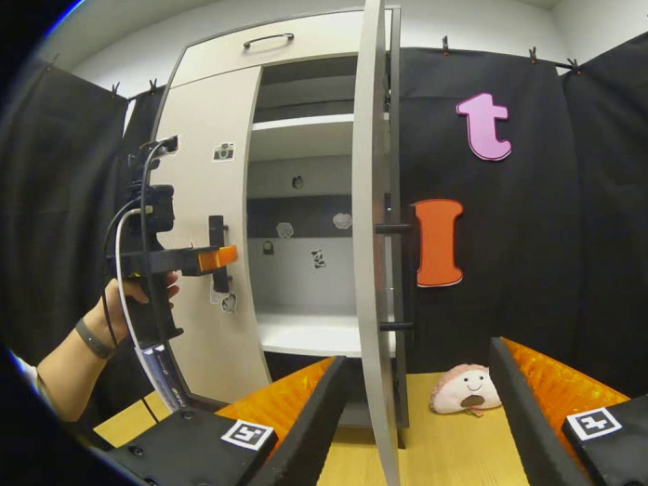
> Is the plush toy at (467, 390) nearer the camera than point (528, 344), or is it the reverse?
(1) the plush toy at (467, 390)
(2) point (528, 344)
1
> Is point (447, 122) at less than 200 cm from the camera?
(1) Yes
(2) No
1
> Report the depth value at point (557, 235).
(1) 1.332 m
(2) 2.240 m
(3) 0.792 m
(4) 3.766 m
3
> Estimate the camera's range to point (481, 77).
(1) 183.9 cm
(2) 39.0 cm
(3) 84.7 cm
3
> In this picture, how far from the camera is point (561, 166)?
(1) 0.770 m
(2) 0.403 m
1
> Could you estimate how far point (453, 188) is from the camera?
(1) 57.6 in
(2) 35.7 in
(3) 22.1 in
2
